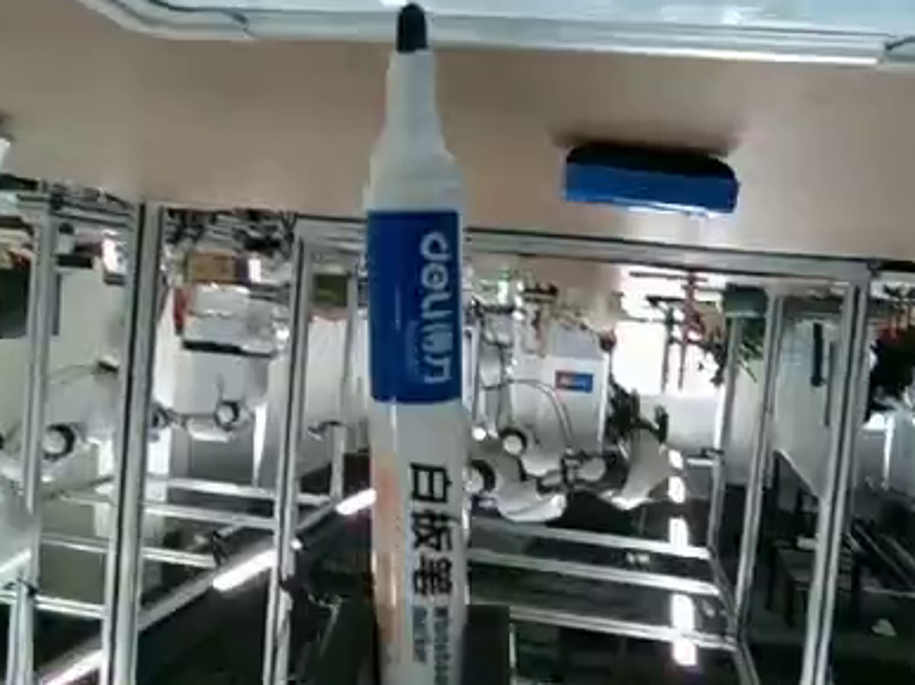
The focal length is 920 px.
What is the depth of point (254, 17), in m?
0.315
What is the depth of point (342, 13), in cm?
30.6
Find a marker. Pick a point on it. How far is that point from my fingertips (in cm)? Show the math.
Where the fingertips would meet: pixel (427, 650), depth ~ 15.6 cm
Marker: pixel (416, 178), depth ~ 12.7 cm
Forward = object depth - fingertip depth = 12.7 - 15.6 = -2.9 cm
Right of the fingertips ~ 0.0 cm
Down from the fingertips ~ -7.4 cm
Distance = sqrt(forward**2 + right**2 + down**2) = sqrt((-2.9)**2 + 0.0**2 + (-7.4)**2) = 7.9 cm
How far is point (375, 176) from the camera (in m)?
0.129
